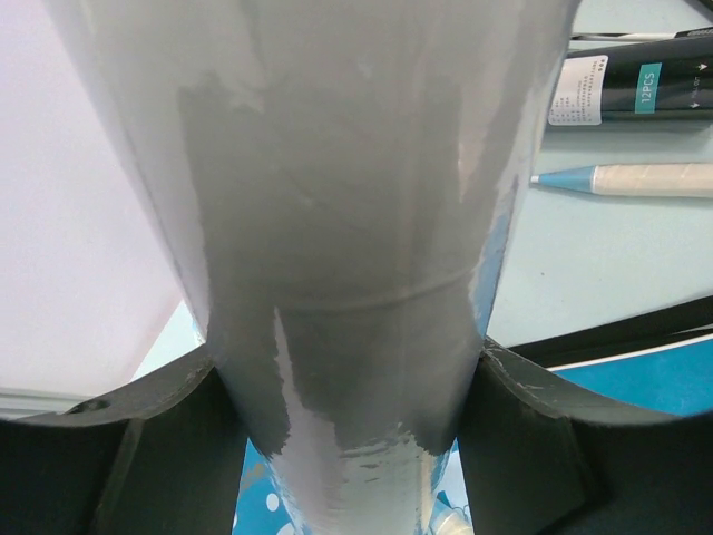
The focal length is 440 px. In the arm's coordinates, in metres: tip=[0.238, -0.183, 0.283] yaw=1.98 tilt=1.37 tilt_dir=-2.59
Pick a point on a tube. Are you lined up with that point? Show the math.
Tube: at (660, 80)
Where the gripper would land if lowered straight down: (552, 407)
Gap right in the picture ≈ 0.134 m
Gap up in the picture ≈ 0.216 m
Picture right, in the arm's axes = (cos(yaw), sin(yaw)) = (cos(1.98), sin(1.98)) = (-0.398, 0.917)
Picture up, in the arm's axes = (-sin(yaw), cos(yaw)) = (-0.917, -0.398)
Move = gap right · picture right + gap up · picture up = 0.134 · (-0.398, 0.917) + 0.216 · (-0.917, -0.398) = (-0.251, 0.037) m
New position = tip + move = (0.238, -0.183) + (-0.251, 0.037) = (-0.013, -0.146) m
Length of the move = √((-0.251)² + 0.037²) = 0.254 m
Lined up (within 0.02 m)? 0.254 ≥ 0.02, so no
